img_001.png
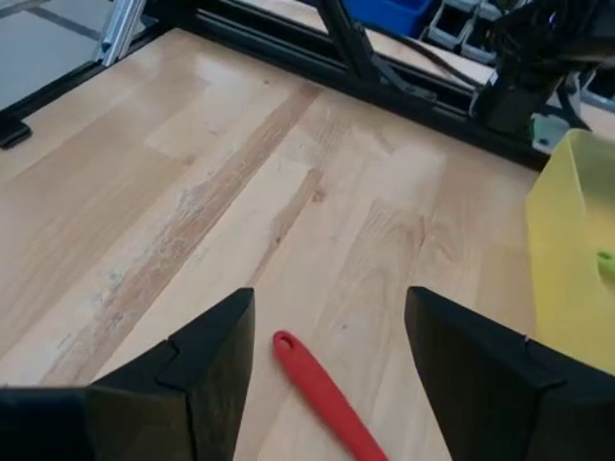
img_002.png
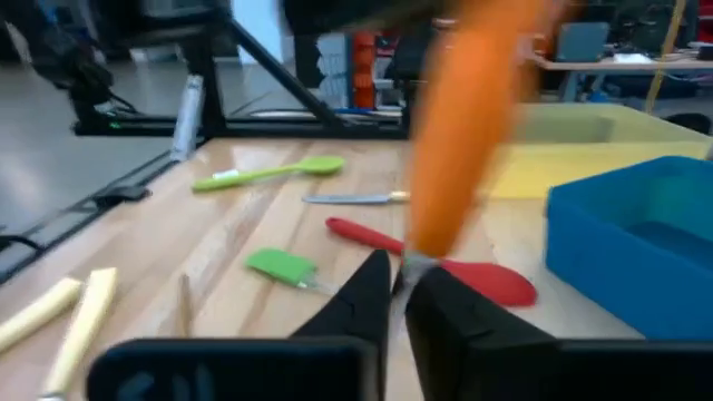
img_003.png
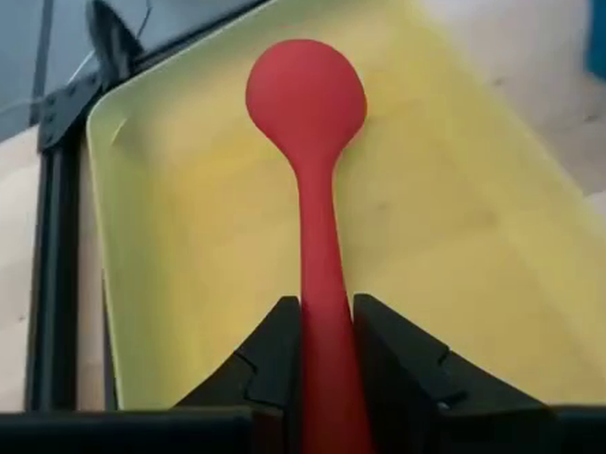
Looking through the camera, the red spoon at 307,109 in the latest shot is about 14.0 centimetres away.
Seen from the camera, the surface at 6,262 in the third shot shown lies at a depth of 33.0 centimetres.
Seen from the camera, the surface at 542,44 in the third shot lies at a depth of 24.6 centimetres.
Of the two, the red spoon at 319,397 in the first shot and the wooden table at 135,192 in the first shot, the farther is the wooden table.
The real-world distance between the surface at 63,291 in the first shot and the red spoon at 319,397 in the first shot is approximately 16.0 centimetres.
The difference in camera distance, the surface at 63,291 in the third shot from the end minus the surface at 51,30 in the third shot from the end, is -177.1 centimetres.
